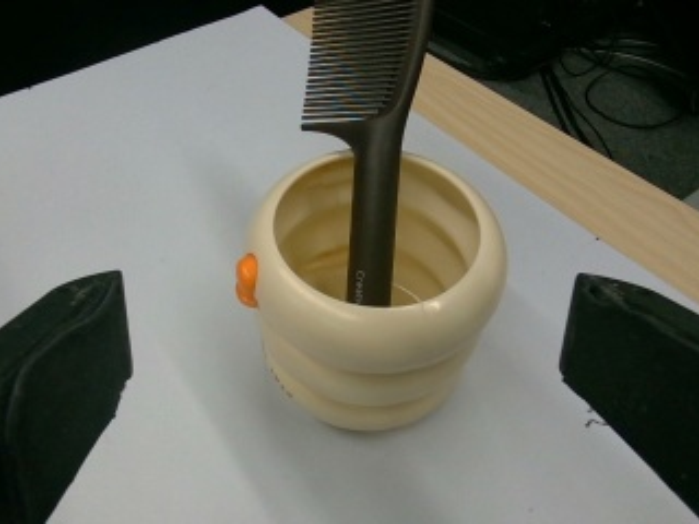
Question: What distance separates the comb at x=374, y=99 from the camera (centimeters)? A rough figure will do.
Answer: 19

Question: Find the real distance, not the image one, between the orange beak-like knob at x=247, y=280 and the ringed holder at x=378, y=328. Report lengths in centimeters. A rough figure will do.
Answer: 5

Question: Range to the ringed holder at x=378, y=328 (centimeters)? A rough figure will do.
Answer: 16

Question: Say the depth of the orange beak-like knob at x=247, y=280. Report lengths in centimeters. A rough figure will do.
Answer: 17

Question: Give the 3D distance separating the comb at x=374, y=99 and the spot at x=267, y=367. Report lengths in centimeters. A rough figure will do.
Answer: 14

